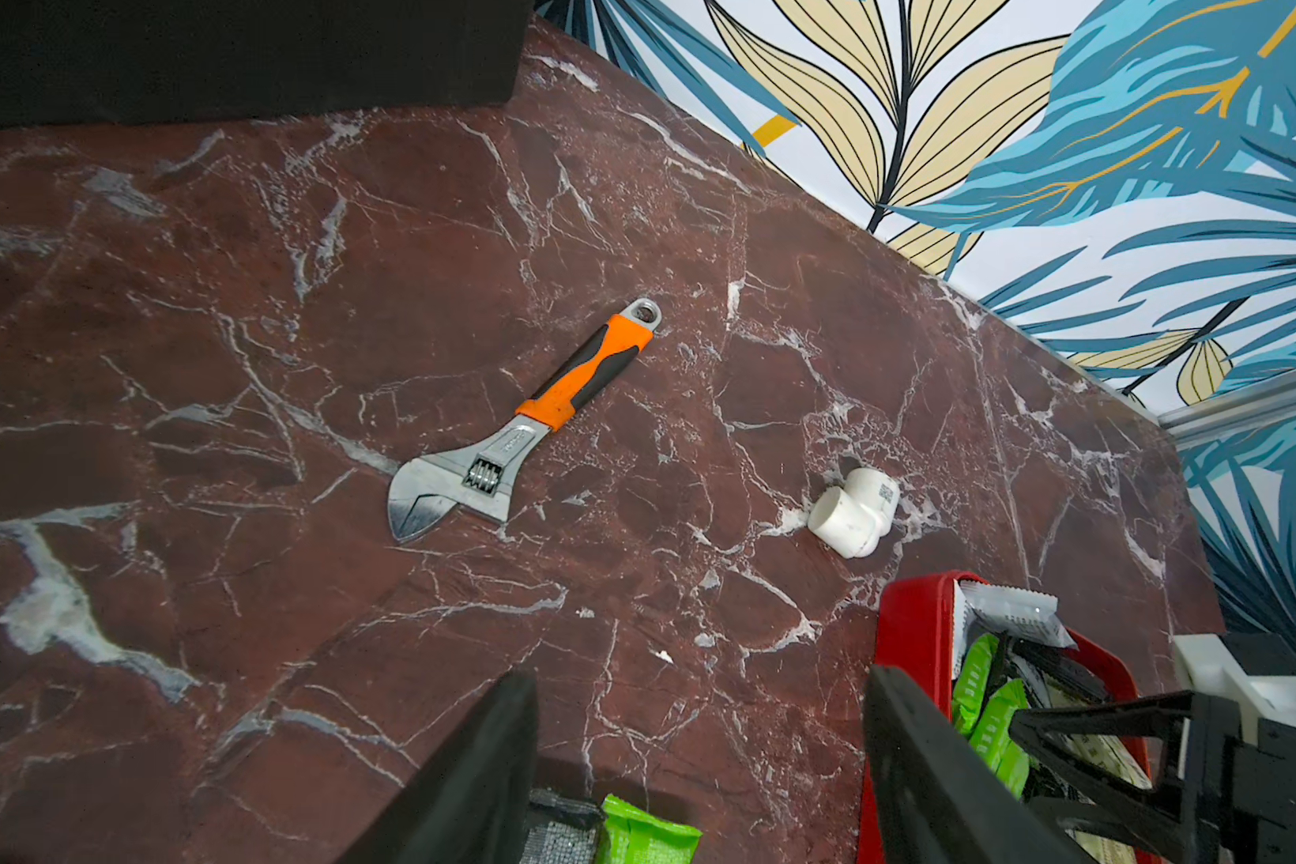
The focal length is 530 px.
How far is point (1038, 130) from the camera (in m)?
0.467
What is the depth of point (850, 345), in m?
0.465
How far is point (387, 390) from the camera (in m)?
0.280
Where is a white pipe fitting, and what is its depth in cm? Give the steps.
Position in the image: (856, 508)
Endpoints: (829, 546), (885, 475)
Size in pixels = sqrt((885 - 829)^2 + (546 - 475)^2) = 90 px
True size ≈ 6.2 cm
Depth = focal length * true size / size in pixels = 530 * 6.2 / 90 = 36.5 cm
